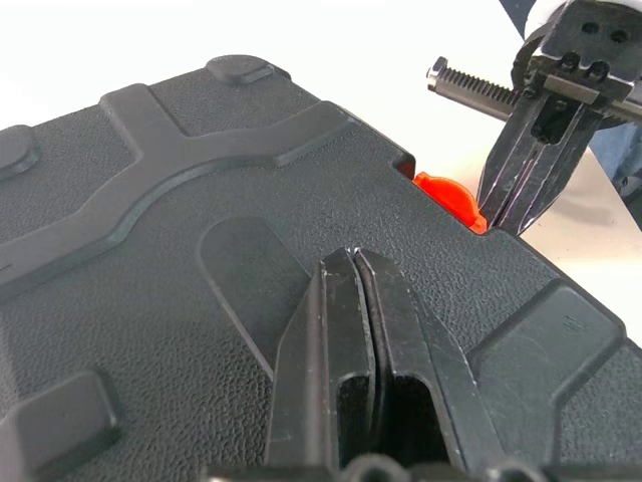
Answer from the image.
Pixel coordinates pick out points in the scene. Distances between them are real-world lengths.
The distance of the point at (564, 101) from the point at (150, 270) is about 14.9 cm.
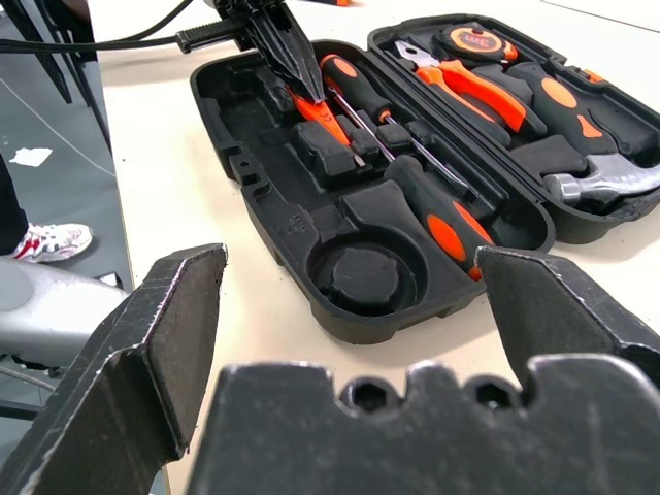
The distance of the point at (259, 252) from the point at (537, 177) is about 16.6 cm.
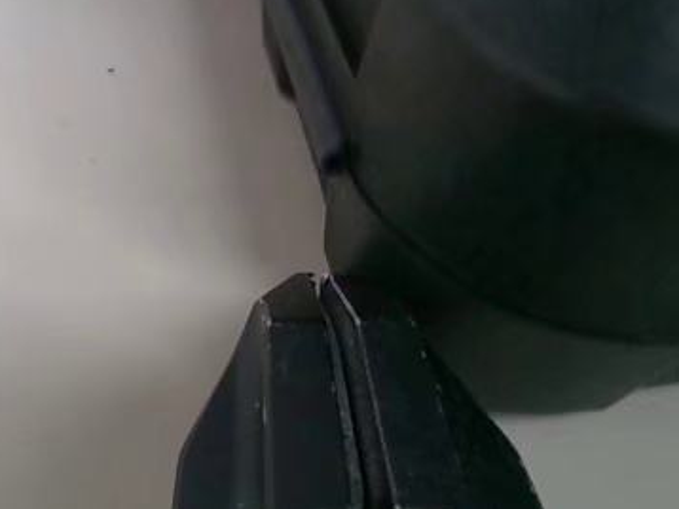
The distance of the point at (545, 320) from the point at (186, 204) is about 5.8 cm.
